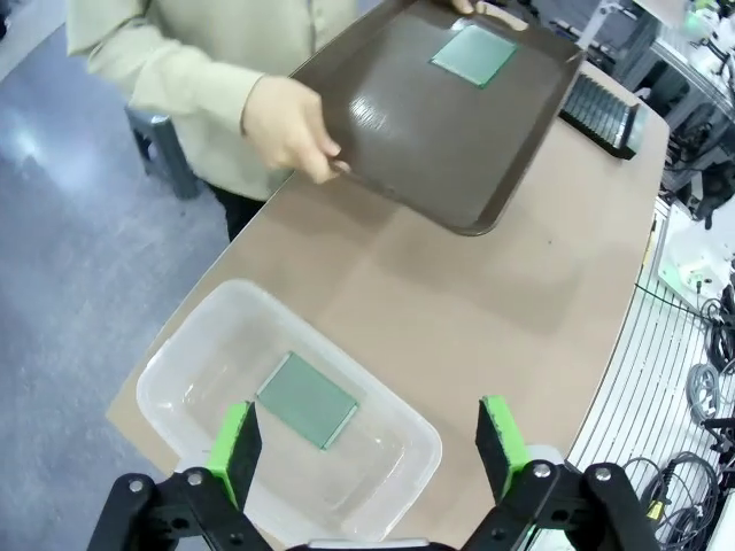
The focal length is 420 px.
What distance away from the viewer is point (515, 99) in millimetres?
464

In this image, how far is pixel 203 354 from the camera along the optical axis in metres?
0.535

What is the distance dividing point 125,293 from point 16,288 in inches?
24.01

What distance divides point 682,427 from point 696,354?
0.184m

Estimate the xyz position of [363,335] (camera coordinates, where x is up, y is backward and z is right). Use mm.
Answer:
(-75, -567, -6)

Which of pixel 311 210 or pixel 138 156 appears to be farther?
pixel 138 156

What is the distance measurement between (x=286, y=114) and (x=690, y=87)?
5.989ft

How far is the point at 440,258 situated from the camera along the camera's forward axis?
0.616 metres

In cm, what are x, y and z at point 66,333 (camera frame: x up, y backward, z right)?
(-20.5, -132.0, -118.5)

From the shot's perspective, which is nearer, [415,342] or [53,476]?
[415,342]

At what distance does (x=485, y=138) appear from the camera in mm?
443

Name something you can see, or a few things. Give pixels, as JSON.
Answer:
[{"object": "clear box", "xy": [391, 413]}]

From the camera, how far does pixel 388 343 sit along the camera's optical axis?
0.568 m

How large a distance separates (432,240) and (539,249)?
18.4 cm

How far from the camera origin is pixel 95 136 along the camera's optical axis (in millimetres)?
1612

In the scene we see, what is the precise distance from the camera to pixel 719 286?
2.490 feet

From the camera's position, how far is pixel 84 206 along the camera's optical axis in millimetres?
1495
